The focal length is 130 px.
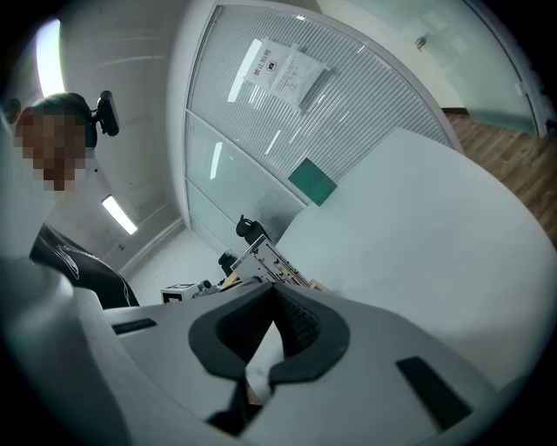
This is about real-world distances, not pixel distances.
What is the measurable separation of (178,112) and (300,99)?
148.3cm

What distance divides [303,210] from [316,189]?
0.425m

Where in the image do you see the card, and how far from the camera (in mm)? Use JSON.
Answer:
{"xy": [271, 258], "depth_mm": 223}

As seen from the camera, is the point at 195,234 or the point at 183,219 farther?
the point at 195,234

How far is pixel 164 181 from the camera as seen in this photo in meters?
2.486

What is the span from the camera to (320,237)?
18.68 inches

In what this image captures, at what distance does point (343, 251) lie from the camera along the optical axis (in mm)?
303

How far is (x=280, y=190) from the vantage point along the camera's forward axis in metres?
1.194

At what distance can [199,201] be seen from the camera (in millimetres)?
2189

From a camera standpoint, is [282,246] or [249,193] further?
[249,193]

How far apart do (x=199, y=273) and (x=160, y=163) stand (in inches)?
121.24

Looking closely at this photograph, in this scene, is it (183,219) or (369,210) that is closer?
(369,210)

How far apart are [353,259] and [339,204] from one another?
0.342 metres

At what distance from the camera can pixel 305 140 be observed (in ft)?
2.661

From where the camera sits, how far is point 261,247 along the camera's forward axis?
0.747ft

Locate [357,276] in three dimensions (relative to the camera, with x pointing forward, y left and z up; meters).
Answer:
(0.210, -0.149, -0.105)

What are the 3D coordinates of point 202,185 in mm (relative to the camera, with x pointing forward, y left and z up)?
(1829, 1143, 516)

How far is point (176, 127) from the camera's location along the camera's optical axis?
1248 mm
